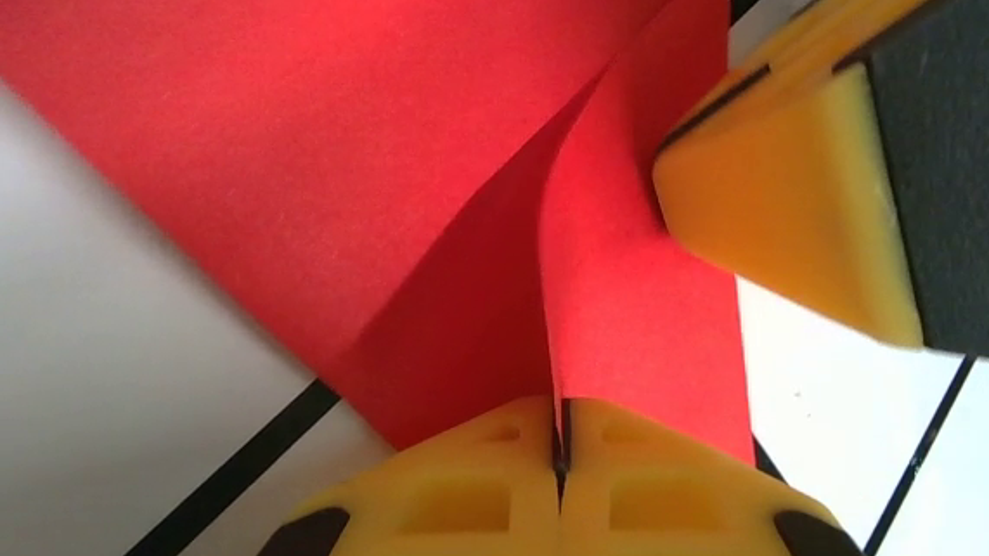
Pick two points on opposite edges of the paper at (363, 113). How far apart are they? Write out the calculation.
Actual size ≈ 8.4 cm
Edges: (40, 113), (683, 113)
Size in the image = 683 - 40 = 643 px
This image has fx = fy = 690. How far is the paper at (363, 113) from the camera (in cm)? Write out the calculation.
Distance = focal length · actual size / size in the image = 690 · 8.4 / 643 = 9.0 cm
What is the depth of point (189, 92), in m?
0.076
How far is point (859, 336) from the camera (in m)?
0.135
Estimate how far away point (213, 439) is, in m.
0.075
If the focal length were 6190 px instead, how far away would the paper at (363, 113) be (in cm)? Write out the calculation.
Distance = focal length · actual size / size in the image = 6190 · 8.4 / 643 = 80.9 cm
